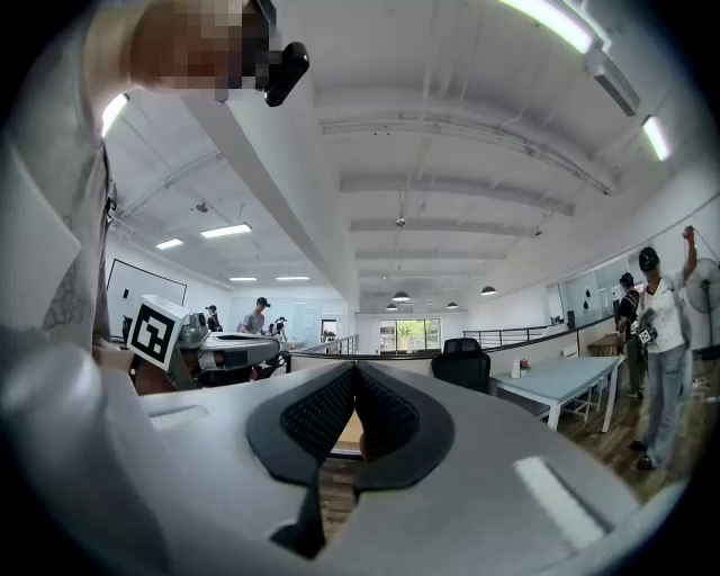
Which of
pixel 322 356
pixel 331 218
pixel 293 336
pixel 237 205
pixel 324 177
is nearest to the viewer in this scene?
pixel 322 356

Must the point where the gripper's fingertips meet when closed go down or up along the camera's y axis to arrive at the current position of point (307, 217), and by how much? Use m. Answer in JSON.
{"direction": "up", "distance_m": 0.734}

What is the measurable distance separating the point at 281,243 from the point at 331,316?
3139 mm

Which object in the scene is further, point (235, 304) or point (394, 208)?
point (235, 304)

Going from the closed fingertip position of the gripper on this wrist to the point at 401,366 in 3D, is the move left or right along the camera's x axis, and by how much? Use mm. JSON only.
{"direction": "right", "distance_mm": 382}

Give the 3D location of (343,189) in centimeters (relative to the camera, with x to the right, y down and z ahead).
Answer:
(-27.4, -165.6, 280.1)

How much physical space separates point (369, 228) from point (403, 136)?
240.8 cm

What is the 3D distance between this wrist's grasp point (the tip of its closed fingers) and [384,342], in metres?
6.99

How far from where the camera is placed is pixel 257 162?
832 millimetres

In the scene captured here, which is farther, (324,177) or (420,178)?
(420,178)

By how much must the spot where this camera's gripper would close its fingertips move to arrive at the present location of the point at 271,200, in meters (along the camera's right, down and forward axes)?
(-0.684, -0.700, 1.078)

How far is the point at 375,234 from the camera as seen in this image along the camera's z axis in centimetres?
456.5

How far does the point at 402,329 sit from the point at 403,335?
0.28m

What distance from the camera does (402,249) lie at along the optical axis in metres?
5.44

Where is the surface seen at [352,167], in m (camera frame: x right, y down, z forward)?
(-0.107, -1.925, 2.516)

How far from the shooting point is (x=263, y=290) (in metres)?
6.22

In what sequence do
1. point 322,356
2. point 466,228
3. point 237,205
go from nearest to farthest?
point 322,356
point 237,205
point 466,228

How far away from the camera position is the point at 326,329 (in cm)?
622.3

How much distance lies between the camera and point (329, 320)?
628.0 cm

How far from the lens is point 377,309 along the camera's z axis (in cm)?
697.8

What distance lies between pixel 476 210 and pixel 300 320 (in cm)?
643.7

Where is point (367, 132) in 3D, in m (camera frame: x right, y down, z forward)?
(0.099, -1.820, 1.661)

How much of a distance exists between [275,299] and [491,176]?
732.4 cm

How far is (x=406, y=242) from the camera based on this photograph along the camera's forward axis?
4.99m

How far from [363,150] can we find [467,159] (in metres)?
1.69

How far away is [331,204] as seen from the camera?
2.58 meters

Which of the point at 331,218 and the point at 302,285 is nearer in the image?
the point at 331,218
